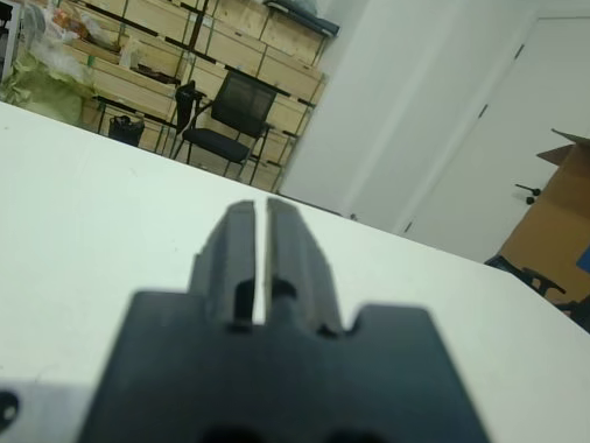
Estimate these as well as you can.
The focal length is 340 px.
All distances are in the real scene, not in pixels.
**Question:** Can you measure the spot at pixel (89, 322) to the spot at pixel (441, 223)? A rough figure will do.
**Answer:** 10 feet

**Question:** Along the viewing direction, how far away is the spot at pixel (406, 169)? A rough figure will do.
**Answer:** 10 feet

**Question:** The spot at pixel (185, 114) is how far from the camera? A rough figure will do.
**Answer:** 8 feet

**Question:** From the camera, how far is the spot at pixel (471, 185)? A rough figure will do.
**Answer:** 9 feet

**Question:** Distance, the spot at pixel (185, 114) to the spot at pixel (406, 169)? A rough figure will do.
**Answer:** 6 feet

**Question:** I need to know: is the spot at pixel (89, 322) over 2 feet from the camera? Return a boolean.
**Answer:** False

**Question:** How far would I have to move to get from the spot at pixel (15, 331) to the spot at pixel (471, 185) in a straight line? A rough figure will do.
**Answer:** 10 feet

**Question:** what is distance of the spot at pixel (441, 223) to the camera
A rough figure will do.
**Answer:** 9 feet

